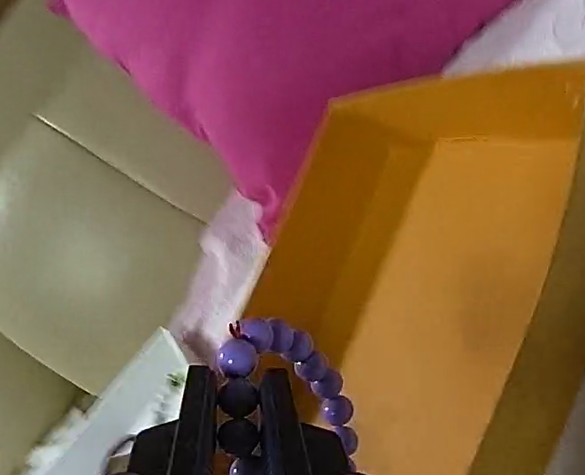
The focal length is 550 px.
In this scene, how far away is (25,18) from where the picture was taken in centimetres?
56.8

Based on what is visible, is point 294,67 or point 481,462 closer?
point 481,462

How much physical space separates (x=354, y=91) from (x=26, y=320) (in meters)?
0.41

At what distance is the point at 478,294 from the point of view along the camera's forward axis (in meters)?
0.28

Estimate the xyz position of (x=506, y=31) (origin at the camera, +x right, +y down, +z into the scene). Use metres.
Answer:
(0.155, -0.144, 0.347)

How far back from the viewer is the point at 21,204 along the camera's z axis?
20.86 inches

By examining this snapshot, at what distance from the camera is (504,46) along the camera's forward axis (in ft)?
1.13

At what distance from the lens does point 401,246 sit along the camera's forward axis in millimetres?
344

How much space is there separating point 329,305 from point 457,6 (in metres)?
0.23

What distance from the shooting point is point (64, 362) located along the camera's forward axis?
0.53 meters

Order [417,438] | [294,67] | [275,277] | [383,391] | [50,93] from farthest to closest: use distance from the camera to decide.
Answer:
[50,93] → [294,67] → [275,277] → [383,391] → [417,438]

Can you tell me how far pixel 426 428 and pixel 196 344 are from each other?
269 millimetres

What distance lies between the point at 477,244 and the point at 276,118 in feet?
0.54

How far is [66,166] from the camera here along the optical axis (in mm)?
514

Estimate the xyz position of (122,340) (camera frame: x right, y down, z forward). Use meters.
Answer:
(-0.166, 0.103, 0.513)

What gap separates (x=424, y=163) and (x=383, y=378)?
14.5 centimetres

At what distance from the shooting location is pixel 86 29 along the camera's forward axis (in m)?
0.46

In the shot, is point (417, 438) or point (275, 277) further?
point (275, 277)

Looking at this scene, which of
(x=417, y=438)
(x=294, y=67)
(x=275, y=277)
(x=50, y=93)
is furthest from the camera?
(x=50, y=93)

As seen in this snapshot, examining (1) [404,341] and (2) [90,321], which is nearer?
(1) [404,341]

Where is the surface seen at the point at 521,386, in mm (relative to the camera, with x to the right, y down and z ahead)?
(82, 52, 175)

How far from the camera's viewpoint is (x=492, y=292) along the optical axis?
277 mm

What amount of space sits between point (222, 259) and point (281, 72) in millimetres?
195
